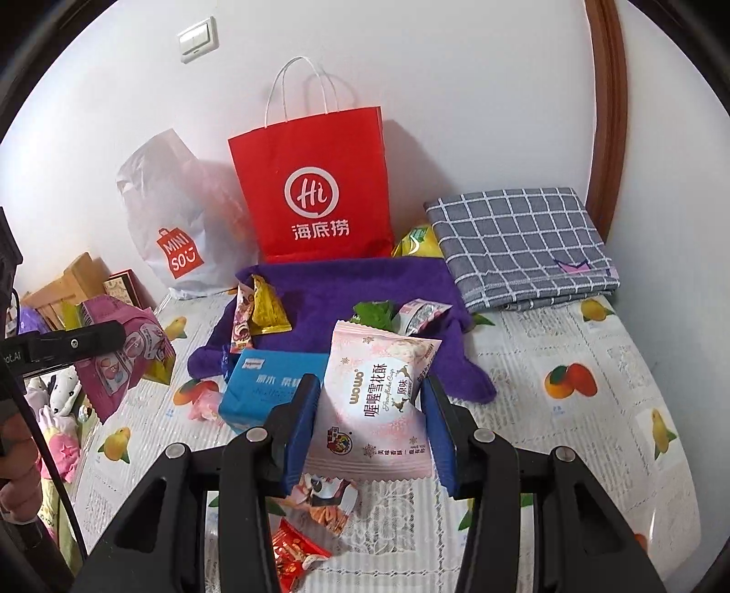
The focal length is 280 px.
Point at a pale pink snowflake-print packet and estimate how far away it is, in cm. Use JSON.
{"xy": [368, 433], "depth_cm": 9.8}
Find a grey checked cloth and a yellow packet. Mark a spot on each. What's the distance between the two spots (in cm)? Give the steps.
Grey checked cloth: pixel (515, 247), depth ~ 41.7 cm
Yellow packet: pixel (269, 315), depth ~ 38.3 cm
Offset in the image plane ~ 40.1 cm
Depth offset = 41.7 - 38.3 = 3.4 cm
Total distance = sqrt(offset in the image plane**2 + depth offset**2) = sqrt(40.1**2 + 3.4**2) = 40.2 cm
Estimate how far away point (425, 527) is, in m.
0.189
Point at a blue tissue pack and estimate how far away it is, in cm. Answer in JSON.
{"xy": [264, 379], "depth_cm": 26.0}
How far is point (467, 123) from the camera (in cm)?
40.5
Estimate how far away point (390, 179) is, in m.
0.484
